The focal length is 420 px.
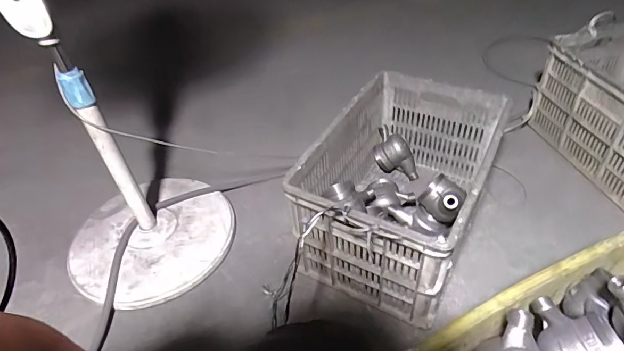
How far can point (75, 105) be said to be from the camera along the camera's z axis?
2.350ft

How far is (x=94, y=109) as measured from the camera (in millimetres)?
727

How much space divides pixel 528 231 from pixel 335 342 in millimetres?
731

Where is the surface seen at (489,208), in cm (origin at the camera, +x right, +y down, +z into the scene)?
(42.3, 7.8, 100.0)

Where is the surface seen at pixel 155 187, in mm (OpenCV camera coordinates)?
(-417, 33, 1115)

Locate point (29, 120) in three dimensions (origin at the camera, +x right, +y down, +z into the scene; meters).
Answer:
(-0.722, -0.139, 1.071)

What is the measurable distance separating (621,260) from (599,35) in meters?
0.784

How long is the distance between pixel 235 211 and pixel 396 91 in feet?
1.618

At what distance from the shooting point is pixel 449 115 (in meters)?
0.985

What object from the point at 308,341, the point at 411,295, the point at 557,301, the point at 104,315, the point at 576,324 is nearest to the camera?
the point at 308,341

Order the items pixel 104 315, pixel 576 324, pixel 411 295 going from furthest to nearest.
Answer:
pixel 104 315
pixel 411 295
pixel 576 324

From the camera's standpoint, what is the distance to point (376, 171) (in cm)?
112.1

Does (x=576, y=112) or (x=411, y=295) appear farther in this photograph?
(x=576, y=112)

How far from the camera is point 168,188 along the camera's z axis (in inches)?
43.95

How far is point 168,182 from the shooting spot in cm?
110.5

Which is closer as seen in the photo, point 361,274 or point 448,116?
point 361,274

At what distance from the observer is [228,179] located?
1093mm

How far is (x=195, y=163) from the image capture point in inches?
44.49

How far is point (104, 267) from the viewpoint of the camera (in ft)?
3.021

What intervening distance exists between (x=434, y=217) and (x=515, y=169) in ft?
1.368

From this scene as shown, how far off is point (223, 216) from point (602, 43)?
1093 mm

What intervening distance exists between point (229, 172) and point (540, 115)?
0.857 m

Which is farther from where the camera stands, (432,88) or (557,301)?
(432,88)
